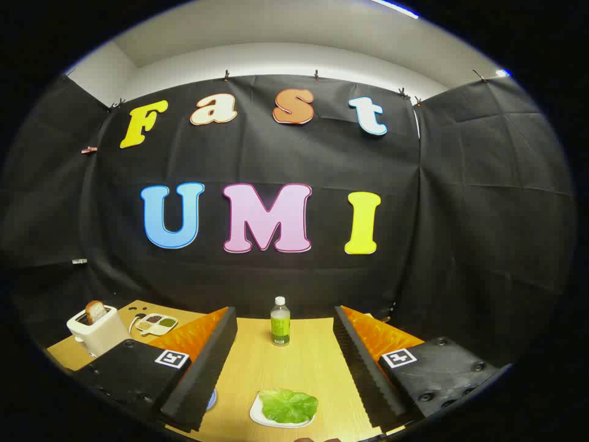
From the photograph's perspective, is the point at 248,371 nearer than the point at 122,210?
Yes

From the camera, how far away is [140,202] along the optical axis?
0.74m

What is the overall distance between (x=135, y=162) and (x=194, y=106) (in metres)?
0.44

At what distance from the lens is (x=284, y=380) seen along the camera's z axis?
36.8 cm

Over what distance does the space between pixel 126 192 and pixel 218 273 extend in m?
0.66

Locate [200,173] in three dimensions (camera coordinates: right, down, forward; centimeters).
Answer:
(-39.6, -23.6, 77.0)

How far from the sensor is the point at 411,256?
86.1 centimetres

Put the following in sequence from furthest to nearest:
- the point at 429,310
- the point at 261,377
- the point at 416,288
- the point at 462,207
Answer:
the point at 416,288 > the point at 429,310 > the point at 462,207 > the point at 261,377

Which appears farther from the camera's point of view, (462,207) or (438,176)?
(438,176)

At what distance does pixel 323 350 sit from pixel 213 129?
3.587ft

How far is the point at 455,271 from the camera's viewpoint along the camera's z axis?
0.64m

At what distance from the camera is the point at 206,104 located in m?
0.78

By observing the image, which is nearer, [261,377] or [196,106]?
[261,377]

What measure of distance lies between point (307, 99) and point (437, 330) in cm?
143.8

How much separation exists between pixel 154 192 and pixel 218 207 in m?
0.34

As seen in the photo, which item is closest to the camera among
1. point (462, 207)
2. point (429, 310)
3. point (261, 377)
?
point (261, 377)

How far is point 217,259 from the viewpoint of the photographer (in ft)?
2.54

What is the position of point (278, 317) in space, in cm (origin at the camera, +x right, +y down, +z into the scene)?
(-4.5, 32.3, 52.7)

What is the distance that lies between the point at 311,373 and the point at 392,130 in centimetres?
121.3

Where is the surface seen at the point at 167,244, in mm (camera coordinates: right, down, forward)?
(-559, 113, 753)

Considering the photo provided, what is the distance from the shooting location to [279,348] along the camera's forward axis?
525 mm

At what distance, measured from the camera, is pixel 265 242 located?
79.2 centimetres

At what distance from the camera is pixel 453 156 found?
2.243 feet
